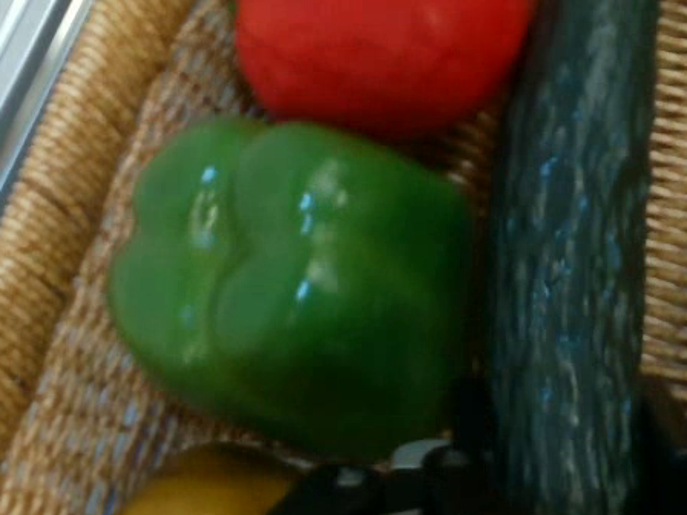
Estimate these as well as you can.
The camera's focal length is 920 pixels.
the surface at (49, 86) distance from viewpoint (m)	0.345
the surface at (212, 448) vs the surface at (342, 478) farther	surface at (212, 448)
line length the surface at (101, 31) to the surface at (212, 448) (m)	0.102
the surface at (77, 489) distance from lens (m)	0.229
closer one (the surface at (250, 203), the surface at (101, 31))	surface at (250, 203)
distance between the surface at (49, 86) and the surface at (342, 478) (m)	0.254
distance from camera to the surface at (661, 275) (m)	0.239
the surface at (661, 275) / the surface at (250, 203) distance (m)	0.117
